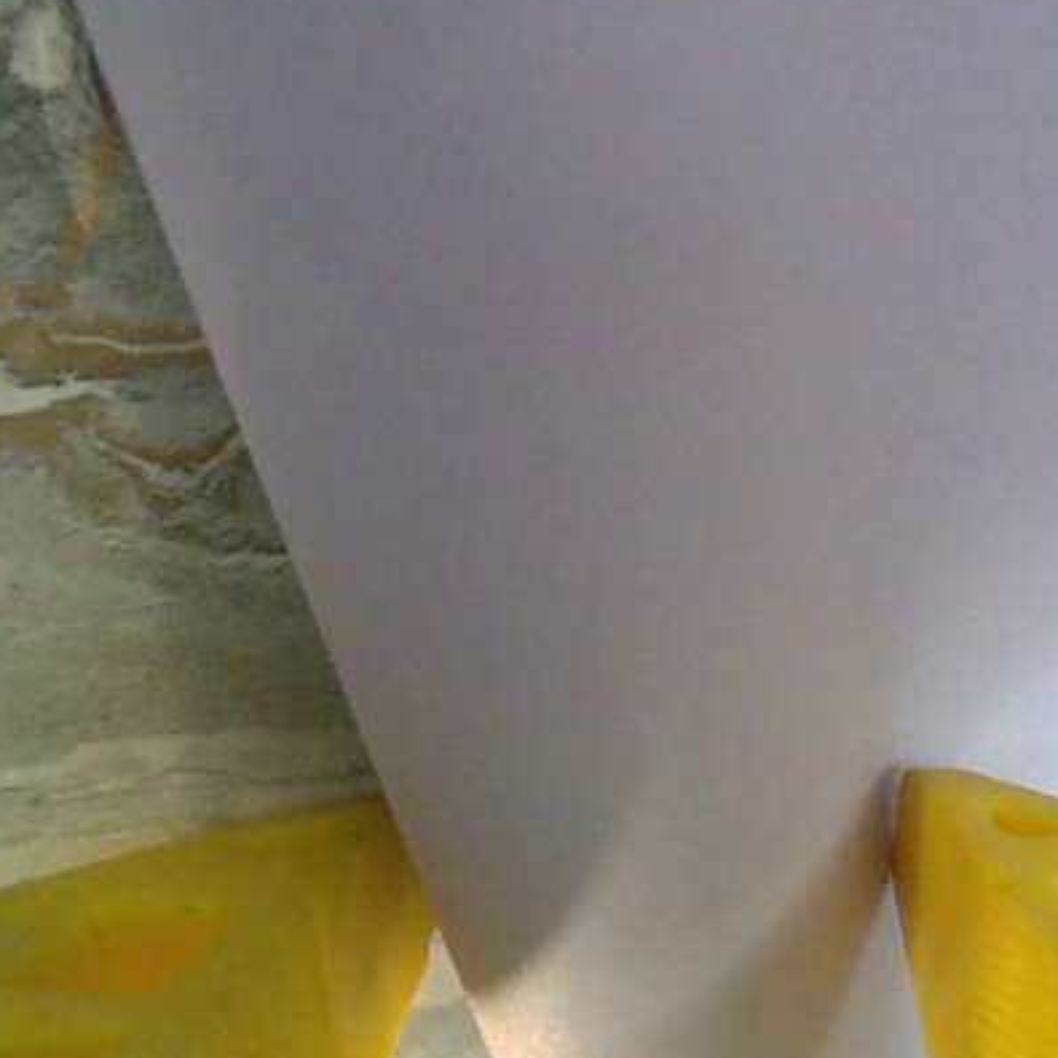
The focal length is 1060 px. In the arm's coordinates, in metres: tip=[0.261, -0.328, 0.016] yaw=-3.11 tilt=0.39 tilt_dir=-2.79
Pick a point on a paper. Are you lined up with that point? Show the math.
Paper: pixel (711, 204)
Spot straight below the gripper: (641, 830)
Gap right in the picture ~ 0.006 m
Gap up in the picture ~ 0.055 m
Picture right, in the arm's axes = (cos(yaw), sin(yaw)) = (cos(-3.11), sin(-3.11)) = (-1.000, -0.032)
Picture up, in the arm's axes = (-sin(yaw), cos(yaw)) = (0.032, -1.000)
Move = gap right * picture right + gap up * picture up = 0.006 * (-1.000, -0.032) + 0.055 * (0.032, -1.000) = (-0.004, -0.055) m
Target = tip + move = (0.261, -0.328) + (-0.004, -0.055) = (0.257, -0.383) m
Length of the move = sqrt((-0.004)**2 + (-0.055)**2) = 0.055 m
Lined up (within 0.02 m)? 0.055 >= 0.02, so no
